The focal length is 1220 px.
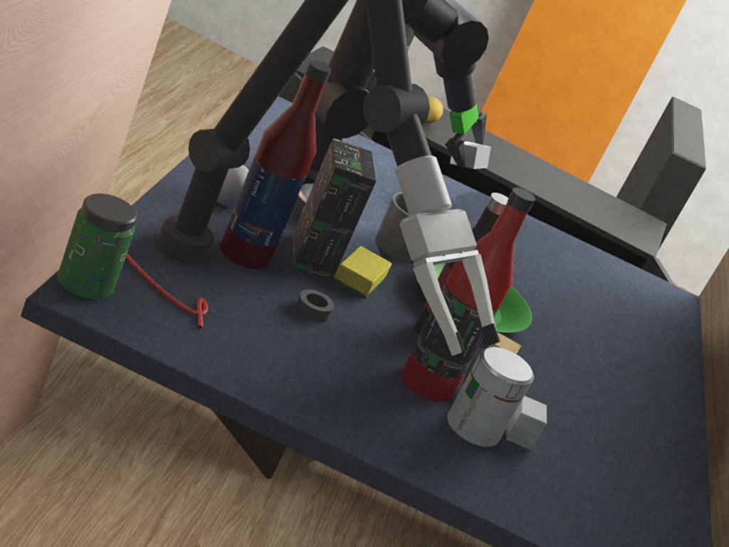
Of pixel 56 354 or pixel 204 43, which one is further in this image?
pixel 204 43

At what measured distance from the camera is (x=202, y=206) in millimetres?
1628

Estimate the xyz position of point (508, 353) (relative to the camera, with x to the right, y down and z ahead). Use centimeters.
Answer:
(18.3, 10.2, 155.6)

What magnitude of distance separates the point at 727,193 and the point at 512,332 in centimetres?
298.5

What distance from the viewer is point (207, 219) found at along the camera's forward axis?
1648 millimetres

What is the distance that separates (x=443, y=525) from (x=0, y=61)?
1702 mm

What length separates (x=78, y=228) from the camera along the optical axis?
1453mm

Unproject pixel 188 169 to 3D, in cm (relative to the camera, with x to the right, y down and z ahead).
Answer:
(-27.2, -16.0, 189.2)

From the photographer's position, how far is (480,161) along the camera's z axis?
2.172 meters

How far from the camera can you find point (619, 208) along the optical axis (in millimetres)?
2751

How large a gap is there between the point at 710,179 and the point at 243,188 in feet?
10.717

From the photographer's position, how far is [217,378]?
4.797ft

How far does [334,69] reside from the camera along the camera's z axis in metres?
1.911

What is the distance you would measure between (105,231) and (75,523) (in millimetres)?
1197

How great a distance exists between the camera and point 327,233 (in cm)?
173.6

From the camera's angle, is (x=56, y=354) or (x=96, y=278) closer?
(x=96, y=278)

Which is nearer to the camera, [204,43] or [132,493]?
[132,493]

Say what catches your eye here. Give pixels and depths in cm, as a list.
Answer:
- box [333,209]: 171.7 cm
